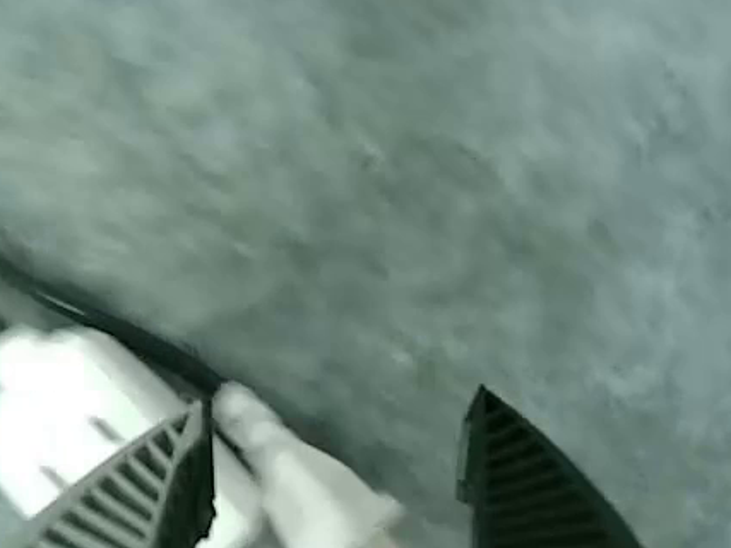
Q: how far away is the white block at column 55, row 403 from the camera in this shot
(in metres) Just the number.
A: 0.130
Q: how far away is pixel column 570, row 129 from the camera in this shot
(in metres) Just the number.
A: 0.159
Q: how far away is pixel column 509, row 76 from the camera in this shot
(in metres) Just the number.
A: 0.158
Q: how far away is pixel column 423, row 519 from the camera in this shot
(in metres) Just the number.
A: 0.154
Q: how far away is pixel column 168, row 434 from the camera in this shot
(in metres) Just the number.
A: 0.110
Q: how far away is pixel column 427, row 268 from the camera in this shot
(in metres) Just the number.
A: 0.156
